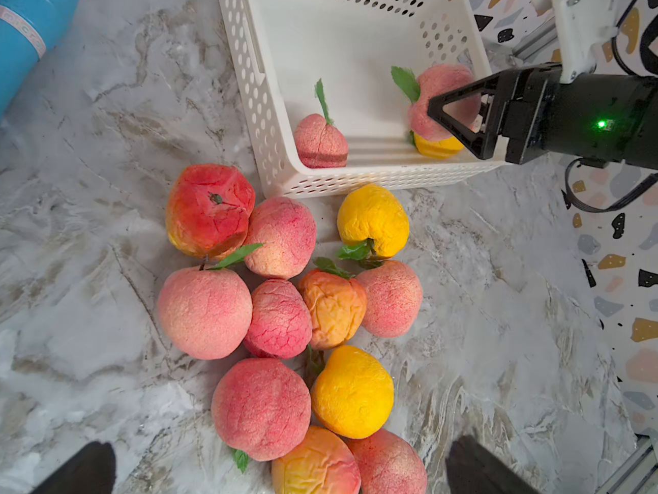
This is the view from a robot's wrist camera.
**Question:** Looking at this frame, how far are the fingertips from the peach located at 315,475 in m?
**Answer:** 0.185

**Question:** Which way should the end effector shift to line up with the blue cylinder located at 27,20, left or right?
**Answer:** left

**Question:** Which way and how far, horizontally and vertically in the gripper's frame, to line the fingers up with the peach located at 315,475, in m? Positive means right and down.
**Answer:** (0.025, 0.156)

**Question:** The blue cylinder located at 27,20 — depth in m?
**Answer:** 0.241

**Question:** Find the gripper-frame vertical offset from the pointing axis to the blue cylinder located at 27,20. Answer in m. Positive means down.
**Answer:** -0.122

